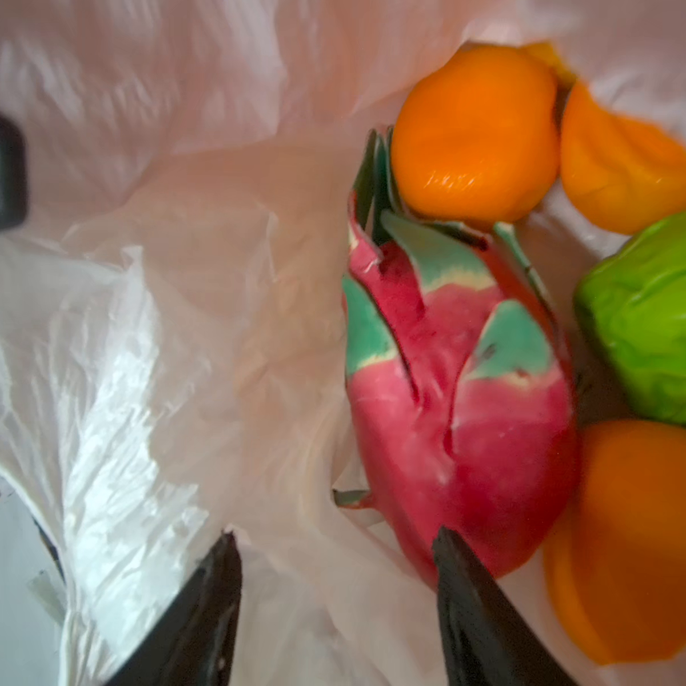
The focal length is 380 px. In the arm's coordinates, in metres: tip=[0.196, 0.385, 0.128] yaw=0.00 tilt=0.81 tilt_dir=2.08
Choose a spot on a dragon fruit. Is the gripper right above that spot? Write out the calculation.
Dragon fruit: pixel (456, 415)
Going straight down, the gripper lands at: (386, 518)
Gap right in the picture ≈ 0.026 m
Gap up in the picture ≈ 0.030 m
Picture right, in the arm's axes = (cos(yaw), sin(yaw)) = (cos(0.00), sin(0.00)) = (1.000, 0.000)
Picture up, in the arm's axes = (-sin(yaw), cos(yaw)) = (0.000, 1.000)
Move = gap right · picture right + gap up · picture up = 0.026 · (1.000, 0.000) + 0.030 · (0.000, 1.000) = (0.026, 0.030) m
Goal = tip + move = (0.196, 0.385) + (0.026, 0.030) = (0.222, 0.415) m
Distance to move = √(0.026² + 0.030²) = 0.040 m
Lined up (within 0.02 m)? 0.040 ≥ 0.02, so no
